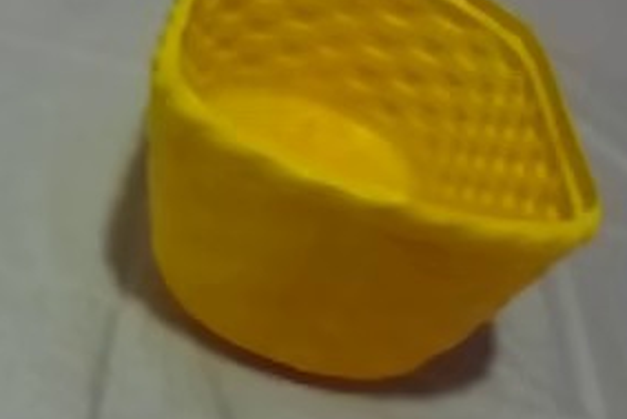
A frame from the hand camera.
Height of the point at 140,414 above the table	0 cm.
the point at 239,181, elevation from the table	9 cm.
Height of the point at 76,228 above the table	0 cm.
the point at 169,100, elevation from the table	10 cm.
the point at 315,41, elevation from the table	4 cm.
